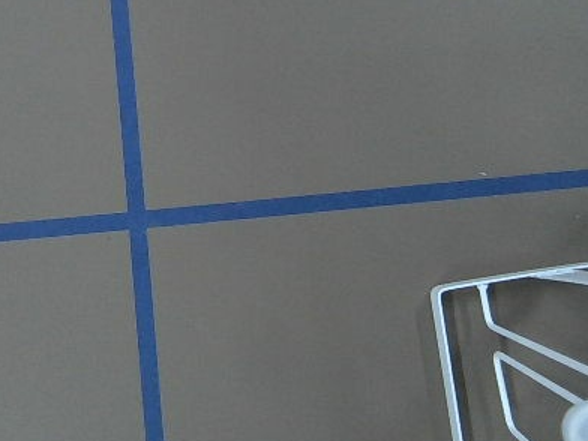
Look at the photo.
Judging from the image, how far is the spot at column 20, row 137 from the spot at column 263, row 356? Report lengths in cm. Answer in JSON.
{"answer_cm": 18.6}
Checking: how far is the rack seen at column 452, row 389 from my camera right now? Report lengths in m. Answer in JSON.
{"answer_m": 0.400}
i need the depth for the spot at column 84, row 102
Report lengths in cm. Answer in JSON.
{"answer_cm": 38.8}
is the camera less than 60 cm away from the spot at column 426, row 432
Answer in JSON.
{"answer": true}
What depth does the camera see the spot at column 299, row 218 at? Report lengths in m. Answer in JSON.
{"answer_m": 0.398}
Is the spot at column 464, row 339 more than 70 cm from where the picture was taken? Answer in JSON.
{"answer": false}
